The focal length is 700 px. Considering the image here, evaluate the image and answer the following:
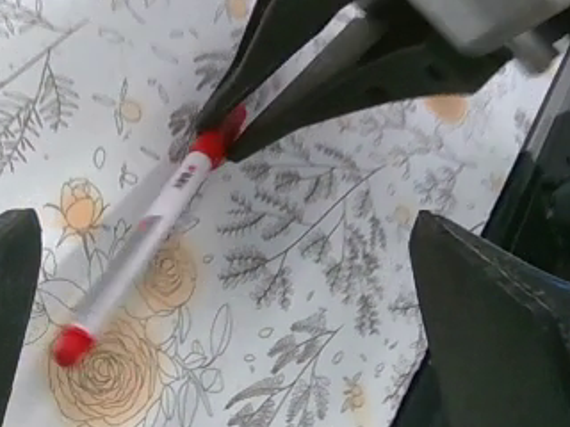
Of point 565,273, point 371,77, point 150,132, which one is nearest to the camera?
point 371,77

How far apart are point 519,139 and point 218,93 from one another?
24.7cm

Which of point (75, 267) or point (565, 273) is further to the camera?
point (565, 273)

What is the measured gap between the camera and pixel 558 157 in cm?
45.6

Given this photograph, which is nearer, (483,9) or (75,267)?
(483,9)

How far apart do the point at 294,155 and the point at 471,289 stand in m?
0.206

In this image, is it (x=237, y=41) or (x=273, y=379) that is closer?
(x=273, y=379)

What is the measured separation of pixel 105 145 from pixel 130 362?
80 millimetres

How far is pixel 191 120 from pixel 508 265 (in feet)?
0.637

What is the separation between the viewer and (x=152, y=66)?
283 millimetres

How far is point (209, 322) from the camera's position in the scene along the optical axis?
26.3 centimetres

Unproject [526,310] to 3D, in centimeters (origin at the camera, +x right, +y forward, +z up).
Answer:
(3.2, 9.7, -1.3)

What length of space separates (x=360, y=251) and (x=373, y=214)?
2.2 centimetres

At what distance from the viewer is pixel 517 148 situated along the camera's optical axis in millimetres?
438

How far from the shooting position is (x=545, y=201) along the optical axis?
0.424 m

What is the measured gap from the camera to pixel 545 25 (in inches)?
5.70

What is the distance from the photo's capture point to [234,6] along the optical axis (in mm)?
324

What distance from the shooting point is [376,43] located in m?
0.216

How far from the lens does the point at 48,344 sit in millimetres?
223

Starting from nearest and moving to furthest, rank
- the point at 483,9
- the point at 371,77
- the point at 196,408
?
the point at 483,9 < the point at 371,77 < the point at 196,408

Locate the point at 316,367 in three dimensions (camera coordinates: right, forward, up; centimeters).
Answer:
(1.2, 28.9, -6.1)

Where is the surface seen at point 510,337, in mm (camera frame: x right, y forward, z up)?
(31, 103, -17)
